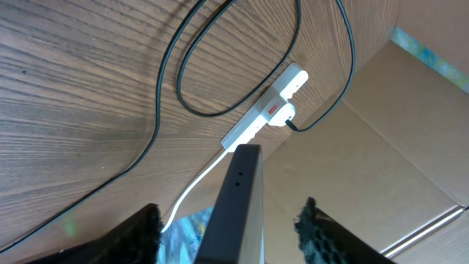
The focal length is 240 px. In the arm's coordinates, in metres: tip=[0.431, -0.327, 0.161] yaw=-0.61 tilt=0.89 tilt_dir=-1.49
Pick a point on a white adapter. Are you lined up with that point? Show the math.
White adapter: pixel (272, 110)
Going straight down, the gripper lands at: (78, 5)
Gap right in the picture ≈ 0.176 m
Gap up in the picture ≈ -0.242 m
Picture right, in the arm's axes = (cos(yaw), sin(yaw)) = (cos(-0.61), sin(-0.61)) = (0.820, -0.573)
Picture up, in the arm's axes = (-sin(yaw), cos(yaw)) = (0.573, 0.820)
Move = gap right * picture right + gap up * picture up = 0.176 * (0.820, -0.573) + (-0.242) * (0.573, 0.820) = (0.006, -0.299) m
Target = tip + move = (0.431, -0.327) + (0.006, -0.299) = (0.437, -0.626) m
Distance to move = sqrt(0.006^2 + (-0.299)^2) = 0.299 m
Lined up (within 0.02 m)? 0.299 >= 0.02, so no
